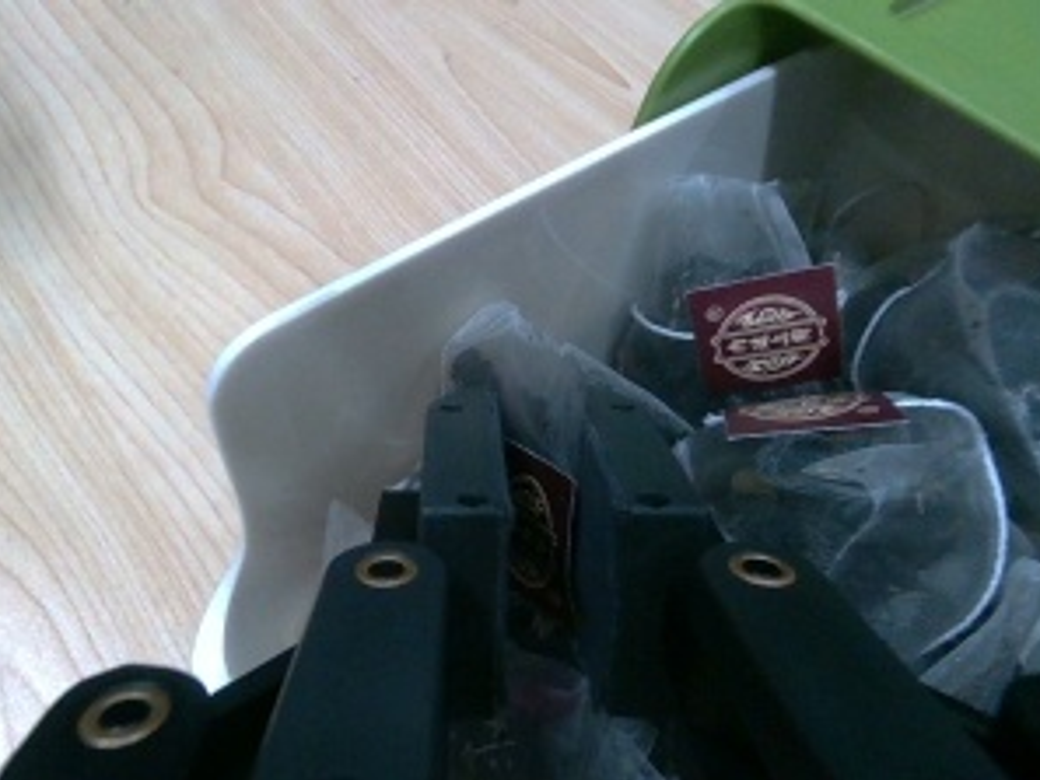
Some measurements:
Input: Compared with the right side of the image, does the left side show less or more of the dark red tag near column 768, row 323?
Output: less
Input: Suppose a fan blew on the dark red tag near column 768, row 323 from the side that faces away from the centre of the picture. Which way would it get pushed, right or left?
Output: left
